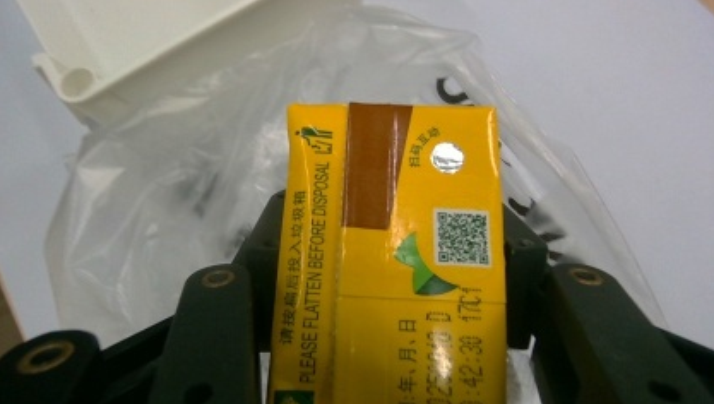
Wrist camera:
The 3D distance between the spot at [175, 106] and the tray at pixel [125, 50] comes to 12.9 cm.
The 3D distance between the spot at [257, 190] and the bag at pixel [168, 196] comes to 4.9 cm.
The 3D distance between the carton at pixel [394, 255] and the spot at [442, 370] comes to 2.3 cm.
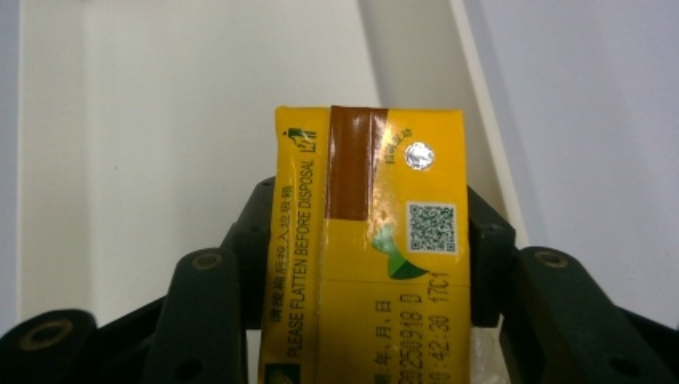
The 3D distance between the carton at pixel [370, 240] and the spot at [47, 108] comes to 20.6 cm.
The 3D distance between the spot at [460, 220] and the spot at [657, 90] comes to 21.8 cm.
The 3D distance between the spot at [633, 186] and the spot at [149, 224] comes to 26.9 cm.
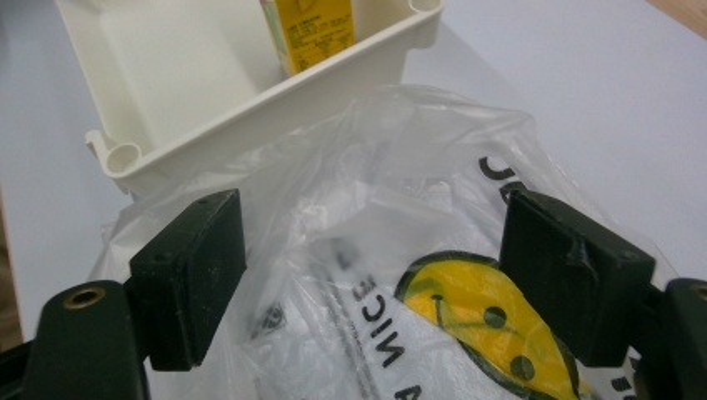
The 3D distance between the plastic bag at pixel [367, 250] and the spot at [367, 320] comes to 3.9 cm.
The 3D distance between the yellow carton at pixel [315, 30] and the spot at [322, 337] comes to 17.1 cm.
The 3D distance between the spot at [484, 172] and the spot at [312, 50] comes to 12.8 cm.
